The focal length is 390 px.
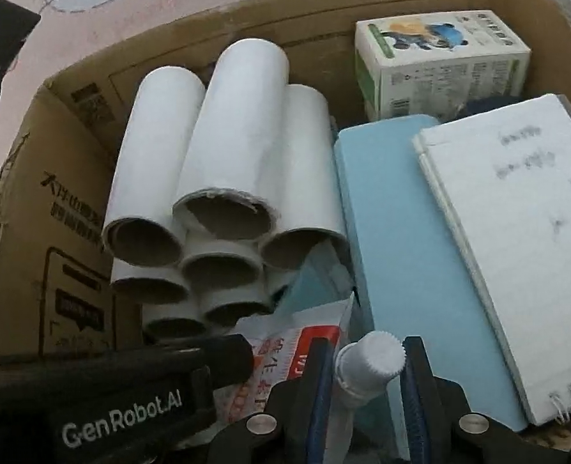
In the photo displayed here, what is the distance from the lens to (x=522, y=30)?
0.180 m

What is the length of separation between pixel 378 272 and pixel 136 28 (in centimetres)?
45.7

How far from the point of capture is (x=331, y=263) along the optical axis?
0.597ft

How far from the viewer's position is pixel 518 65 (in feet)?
0.564

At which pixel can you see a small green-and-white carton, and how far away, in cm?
(442, 64), 17.2 cm

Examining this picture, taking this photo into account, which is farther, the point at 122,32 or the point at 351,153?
the point at 122,32

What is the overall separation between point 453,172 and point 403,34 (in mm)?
86

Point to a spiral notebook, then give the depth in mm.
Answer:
[545,230], 134 mm

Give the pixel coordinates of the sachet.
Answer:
[276,351]

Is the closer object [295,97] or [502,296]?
[502,296]

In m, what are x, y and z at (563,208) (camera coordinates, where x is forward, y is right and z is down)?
(0.134, 0.114, -0.011)

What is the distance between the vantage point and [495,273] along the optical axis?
0.444ft

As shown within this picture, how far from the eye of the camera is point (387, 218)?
16.5cm

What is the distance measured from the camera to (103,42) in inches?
17.16

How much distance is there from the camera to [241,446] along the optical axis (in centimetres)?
7.3

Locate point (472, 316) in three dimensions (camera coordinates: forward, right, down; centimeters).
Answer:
(13.7, 7.1, 3.3)

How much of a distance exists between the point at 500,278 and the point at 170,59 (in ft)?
0.683

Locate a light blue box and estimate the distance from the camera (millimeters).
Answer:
(411, 249), 156 millimeters

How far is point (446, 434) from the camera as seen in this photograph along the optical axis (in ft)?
0.234

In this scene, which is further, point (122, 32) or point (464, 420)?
point (122, 32)

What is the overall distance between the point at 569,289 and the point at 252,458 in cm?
13.1

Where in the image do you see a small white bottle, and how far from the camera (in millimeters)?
[379, 358], 103 millimeters
